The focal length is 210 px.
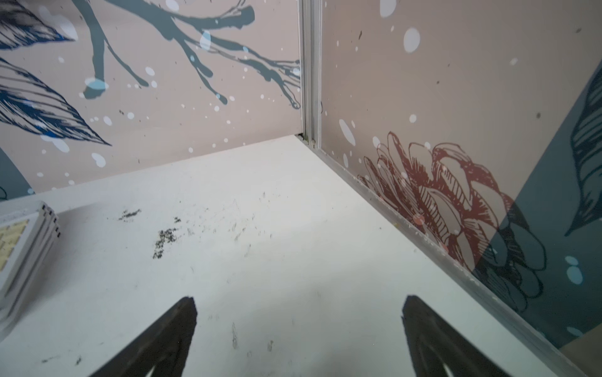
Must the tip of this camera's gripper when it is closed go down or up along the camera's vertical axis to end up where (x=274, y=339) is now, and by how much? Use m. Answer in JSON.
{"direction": "down", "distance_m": 0.078}

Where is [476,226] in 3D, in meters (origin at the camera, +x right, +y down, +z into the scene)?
(0.211, 0.044, 0.251)

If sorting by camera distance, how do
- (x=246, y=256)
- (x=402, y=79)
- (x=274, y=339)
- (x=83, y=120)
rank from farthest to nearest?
(x=83, y=120) > (x=402, y=79) > (x=246, y=256) > (x=274, y=339)

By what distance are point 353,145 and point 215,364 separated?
383 millimetres

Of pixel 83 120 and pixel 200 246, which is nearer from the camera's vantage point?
pixel 200 246

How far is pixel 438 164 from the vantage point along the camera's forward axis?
270mm

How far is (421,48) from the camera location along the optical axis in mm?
246

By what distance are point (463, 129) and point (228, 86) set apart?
1.386 ft

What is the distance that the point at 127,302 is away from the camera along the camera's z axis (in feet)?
0.719

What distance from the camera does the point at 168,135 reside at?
0.447 meters

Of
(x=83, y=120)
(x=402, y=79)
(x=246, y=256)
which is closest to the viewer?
(x=246, y=256)

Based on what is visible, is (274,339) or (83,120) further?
(83,120)

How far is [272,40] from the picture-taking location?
449mm

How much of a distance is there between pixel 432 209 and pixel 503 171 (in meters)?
0.105

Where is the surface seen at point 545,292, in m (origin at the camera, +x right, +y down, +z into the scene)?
(0.242, 0.097, 0.207)

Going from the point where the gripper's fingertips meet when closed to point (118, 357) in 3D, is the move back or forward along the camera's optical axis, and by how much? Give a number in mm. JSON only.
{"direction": "back", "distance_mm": 33}

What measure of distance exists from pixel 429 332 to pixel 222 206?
0.308m

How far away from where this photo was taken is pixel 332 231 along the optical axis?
0.942 ft

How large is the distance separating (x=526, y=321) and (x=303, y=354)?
9.77 inches

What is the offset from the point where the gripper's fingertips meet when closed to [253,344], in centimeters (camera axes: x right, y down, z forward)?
(-4.1, 8.1, 9.4)

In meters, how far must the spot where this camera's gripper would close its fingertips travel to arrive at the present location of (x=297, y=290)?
0.139

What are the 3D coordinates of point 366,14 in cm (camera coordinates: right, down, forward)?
(9.9, -23.2, 30.7)

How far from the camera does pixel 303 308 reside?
0.694 feet

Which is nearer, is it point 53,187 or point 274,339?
point 274,339

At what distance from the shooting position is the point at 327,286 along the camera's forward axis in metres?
0.228

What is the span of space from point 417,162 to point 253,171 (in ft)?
0.916

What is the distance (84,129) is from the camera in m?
0.389
